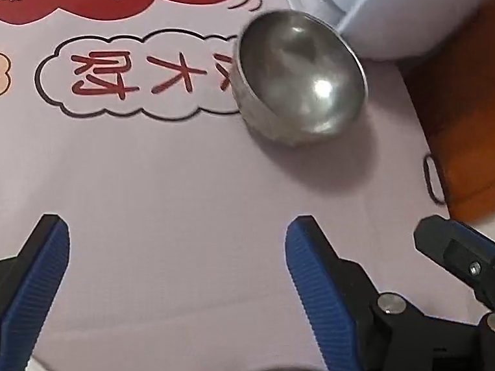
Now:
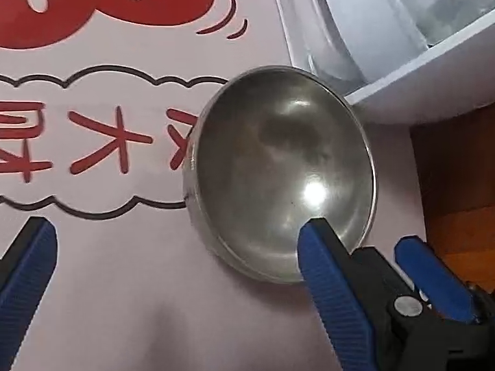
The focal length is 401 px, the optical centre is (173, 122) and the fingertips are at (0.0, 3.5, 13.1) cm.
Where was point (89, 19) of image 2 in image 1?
[152, 2]
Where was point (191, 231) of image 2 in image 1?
[242, 127]
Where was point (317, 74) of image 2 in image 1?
[312, 16]
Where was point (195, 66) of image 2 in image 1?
[230, 28]
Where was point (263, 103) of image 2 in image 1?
[274, 33]
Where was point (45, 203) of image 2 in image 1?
[136, 112]
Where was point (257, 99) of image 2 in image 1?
[270, 30]
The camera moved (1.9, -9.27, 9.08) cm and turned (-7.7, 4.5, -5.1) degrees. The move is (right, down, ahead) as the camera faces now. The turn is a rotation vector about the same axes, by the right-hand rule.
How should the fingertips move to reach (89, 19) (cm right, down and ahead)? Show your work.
Same point in image 1: (152, 2)
Lens distortion: small
With the camera's turn undone = (152, 2) rotated by (7.7, -4.5, 5.1) degrees = (132, -63)
Shift in y = -63 - 19 = -82 px
Pixels from centre = -63 - 122 = -185 px
Depth = (focal length * move down - pixels from centre * move ahead) / shift = (401 * (-9.27) - (-185) * 9.08) / (-82) = (-3717.27 - (-1679.8)) / (-82) = -2037.47 / (-82) = 24.8 cm
Right of the camera: about -5.4 cm
Down from the camera: about -6.7 cm
Offset = (right, down, depth) - fingertips = (-5.4, -6.7, 24.8) - (0.0, 3.5, 13.1) = (-5.4, -10.2, 11.7) cm
Between the fingers? no
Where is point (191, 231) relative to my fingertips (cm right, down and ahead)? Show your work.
Same point in image 1: (242, 127)
Lens distortion: small
With the camera's turn undone = (242, 127) rotated by (7.7, -4.5, 5.1) degrees = (212, 78)
Shift in y = 78 - 231 = -153 px
Pixels from centre = 78 - 122 = -44 px
Depth = (focal length * move down - pixels from centre * move ahead) / shift = (401 * (-9.27) - (-44) * 9.08) / (-153) = (-3717.27 - (-399.52)) / (-153) = -3317.75 / (-153) = 21.7 cm
Right of the camera = (x - centre x) * depth / focal length = (191 - 173) * 21.7 / 401 = 1.0 cm
Down from the camera = (y - centre y) * depth / focal length = (231 - 122) * 21.7 / 401 = 5.9 cm
Offset = (right, down, depth) - fingertips = (1.0, 5.9, 21.7) - (0.0, 3.5, 13.1) = (1.0, 2.4, 8.6) cm
Between the fingers? no
